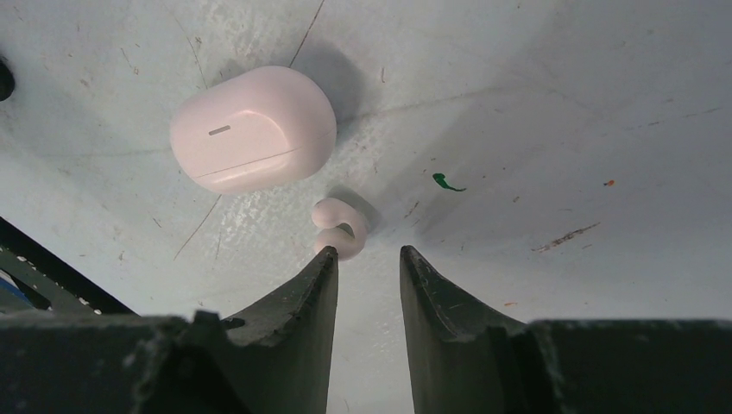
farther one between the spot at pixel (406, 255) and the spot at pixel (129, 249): The spot at pixel (129, 249)
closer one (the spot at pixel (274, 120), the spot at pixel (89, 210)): The spot at pixel (274, 120)
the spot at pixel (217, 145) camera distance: 12.7 cm
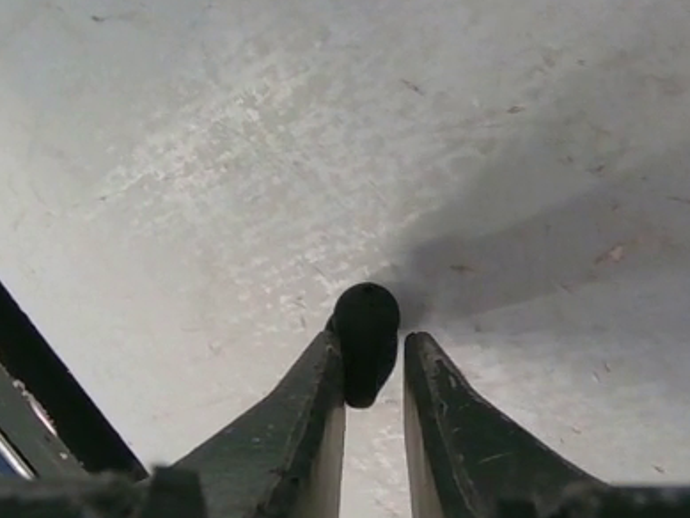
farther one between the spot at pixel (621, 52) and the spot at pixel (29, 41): The spot at pixel (29, 41)
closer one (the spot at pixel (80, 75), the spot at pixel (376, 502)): The spot at pixel (80, 75)
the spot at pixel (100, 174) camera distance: 18.8 cm
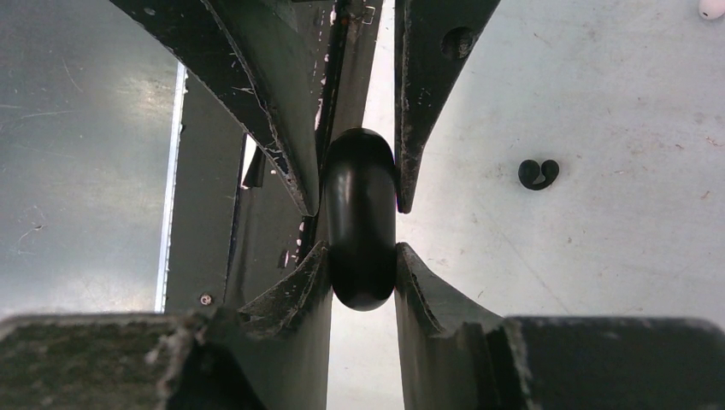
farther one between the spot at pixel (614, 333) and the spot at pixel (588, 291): The spot at pixel (588, 291)
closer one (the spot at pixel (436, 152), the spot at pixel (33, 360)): The spot at pixel (33, 360)
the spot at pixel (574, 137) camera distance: 25.8 cm
